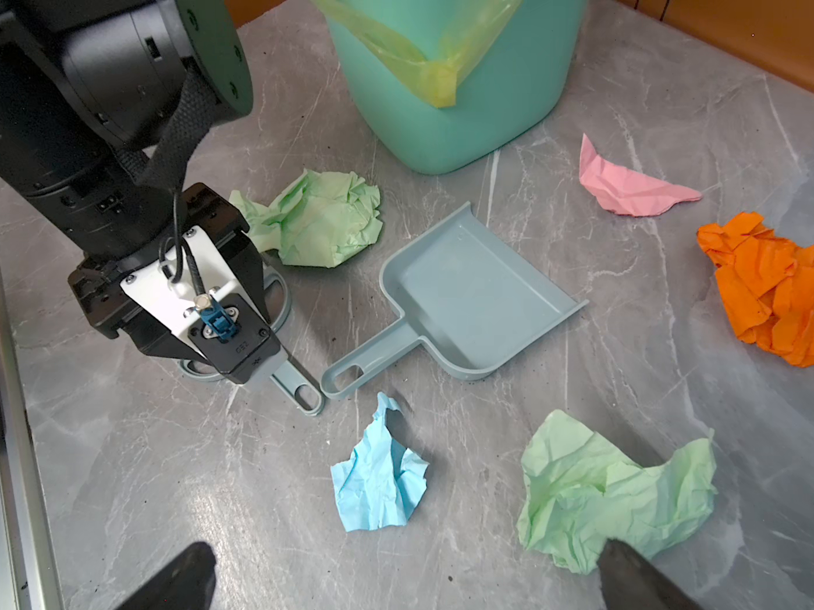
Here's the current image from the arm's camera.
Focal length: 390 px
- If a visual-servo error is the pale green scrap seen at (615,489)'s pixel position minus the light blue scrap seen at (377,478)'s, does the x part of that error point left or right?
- Right
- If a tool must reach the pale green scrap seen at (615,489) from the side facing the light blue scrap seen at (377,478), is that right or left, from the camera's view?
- Left
